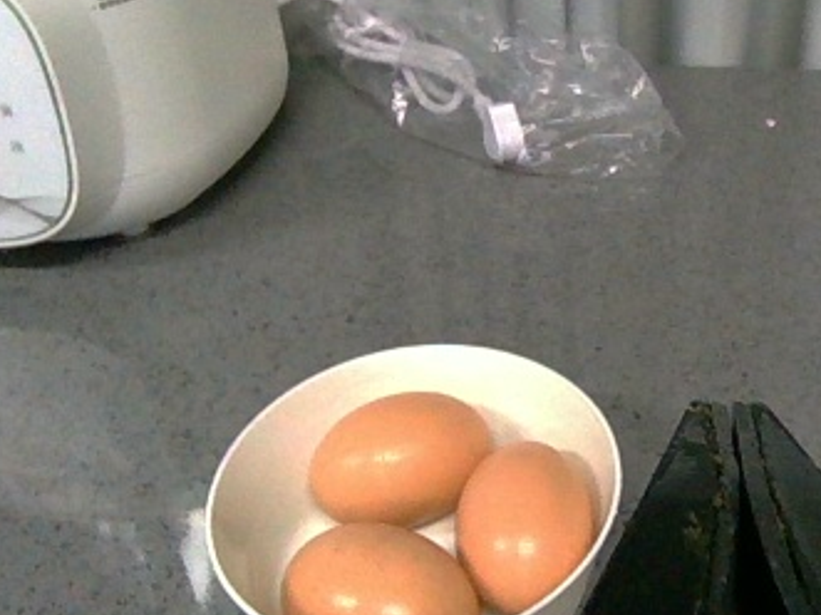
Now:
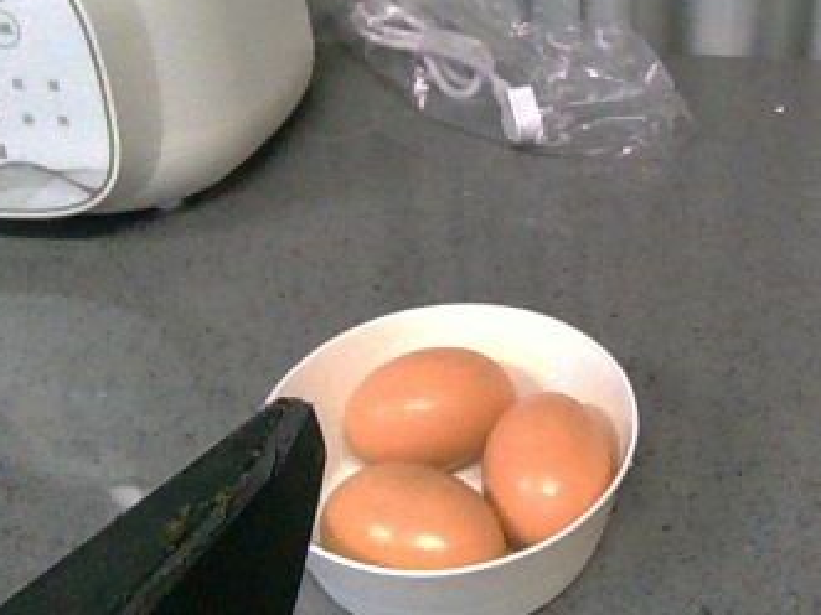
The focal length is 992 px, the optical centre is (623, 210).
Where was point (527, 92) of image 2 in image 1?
[509, 109]
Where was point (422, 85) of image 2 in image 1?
[401, 101]
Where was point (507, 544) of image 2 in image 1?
[481, 612]
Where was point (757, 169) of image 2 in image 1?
[748, 188]
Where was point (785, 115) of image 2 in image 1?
[776, 129]
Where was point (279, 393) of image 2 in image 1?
[239, 445]
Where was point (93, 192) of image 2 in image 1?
[51, 220]
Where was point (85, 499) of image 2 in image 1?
[34, 558]
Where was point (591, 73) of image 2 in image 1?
[575, 89]
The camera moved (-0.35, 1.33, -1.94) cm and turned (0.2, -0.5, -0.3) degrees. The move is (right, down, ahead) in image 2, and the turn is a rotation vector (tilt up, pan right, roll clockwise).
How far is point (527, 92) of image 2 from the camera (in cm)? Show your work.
In image 1: (509, 109)
Lens distortion: small
With the camera's turn undone = (509, 109) rotated by (-0.2, 0.5, 0.3) degrees = (518, 112)
Parallax in y = 112 - 92 = 20 px
Pixels from centre = 112 - 210 = -98 px
Depth = (focal length * move down - pixels from centre * move ahead) / parallax = (992 * 1.33 - (-98) * (-1.94)) / 20 = (1319.36 - 190.12) / 20 = 1129.24 / 20 = 56.5 cm
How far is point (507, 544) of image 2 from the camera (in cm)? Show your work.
In image 1: (481, 612)
Lens distortion: small
With the camera's turn undone = (481, 612) rotated by (-0.2, 0.5, 0.3) degrees = (488, 615)
Parallax in y = 615 - 544 = 71 px
Pixels from centre = 615 - 210 = 405 px
Depth = (focal length * move down - pixels from centre * move ahead) / parallax = (992 * 1.33 - 405 * (-1.94)) / 71 = (1319.36 - (-785.7)) / 71 = 2105.06 / 71 = 29.6 cm
